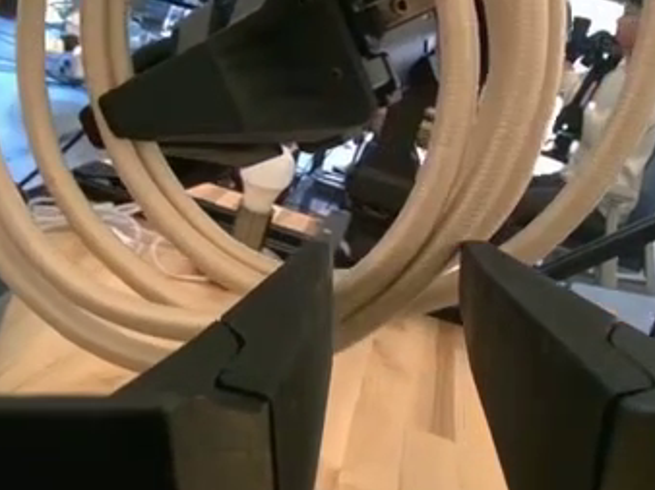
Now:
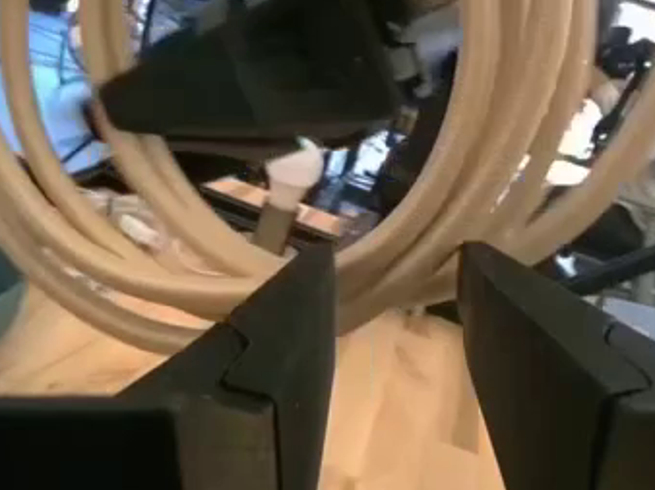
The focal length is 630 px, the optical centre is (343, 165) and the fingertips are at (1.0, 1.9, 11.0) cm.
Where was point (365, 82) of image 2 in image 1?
[344, 91]
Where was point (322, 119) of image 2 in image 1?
[304, 126]
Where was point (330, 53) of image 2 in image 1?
[310, 64]
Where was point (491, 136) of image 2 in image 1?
[479, 142]
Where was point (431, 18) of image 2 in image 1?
[400, 29]
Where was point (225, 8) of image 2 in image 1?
[209, 20]
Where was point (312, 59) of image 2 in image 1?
[294, 70]
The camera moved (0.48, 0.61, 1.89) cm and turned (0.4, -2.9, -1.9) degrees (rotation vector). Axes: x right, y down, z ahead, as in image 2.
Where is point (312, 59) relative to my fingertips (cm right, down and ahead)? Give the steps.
Match in image 1: (294, 70)
Lens distortion: small
With the camera's turn undone = (294, 70) rotated by (-0.4, 2.9, 1.9) degrees = (329, 74)
Parallax in x = 329 - 312 = 17 px
Pixels from centre = 329 - 343 = -14 px
Depth = (focal length · move right - pixels from centre · move ahead) / parallax = (630 · 0.48 - (-14) · 1.89) / 17 = (302.4 - (-26.46)) / 17 = 328.86 / 17 = 19.3 cm
Right of the camera = (x - centre x) · depth / focal length = (312 - 343) · 19.3 / 630 = -0.9 cm
Down from the camera = (y - centre y) · depth / focal length = (59 - 165) · 19.3 / 630 = -3.2 cm
Offset = (right, down, depth) - fingertips = (-0.9, -3.2, 19.3) - (1.0, 1.9, 11.0) = (-1.9, -5.1, 8.3) cm
Between the fingers? no
